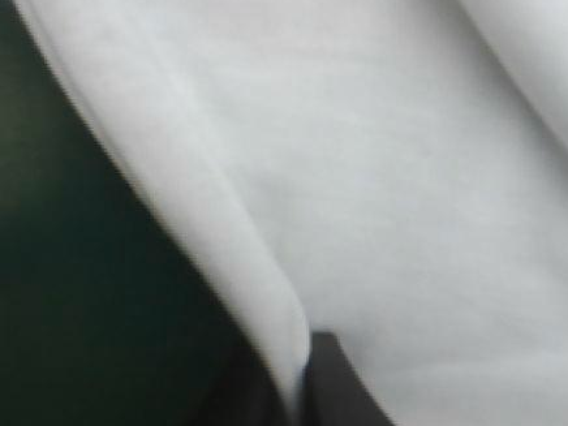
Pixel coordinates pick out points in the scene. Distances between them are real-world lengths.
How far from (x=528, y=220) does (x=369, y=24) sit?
47 mm

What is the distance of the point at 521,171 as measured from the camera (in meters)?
0.119

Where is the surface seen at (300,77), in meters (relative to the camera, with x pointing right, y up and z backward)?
(0.003, 0.024, -0.112)

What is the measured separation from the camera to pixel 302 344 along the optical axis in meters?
0.111

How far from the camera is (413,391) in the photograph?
0.124 metres

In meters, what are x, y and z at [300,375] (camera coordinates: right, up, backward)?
(0.003, -0.027, -0.106)

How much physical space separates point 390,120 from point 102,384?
0.069 meters

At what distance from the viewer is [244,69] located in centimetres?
11.0

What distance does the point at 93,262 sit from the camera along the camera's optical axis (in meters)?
0.107

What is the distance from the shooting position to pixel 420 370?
0.125 m

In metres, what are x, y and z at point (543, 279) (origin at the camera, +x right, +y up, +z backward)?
(0.049, -0.013, -0.122)

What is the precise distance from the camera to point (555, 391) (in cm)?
12.6

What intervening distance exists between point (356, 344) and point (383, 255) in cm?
1.8

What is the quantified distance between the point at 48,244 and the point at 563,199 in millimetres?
92

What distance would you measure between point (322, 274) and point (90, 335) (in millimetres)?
41

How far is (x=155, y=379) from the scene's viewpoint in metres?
0.114

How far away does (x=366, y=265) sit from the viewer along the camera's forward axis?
116 mm
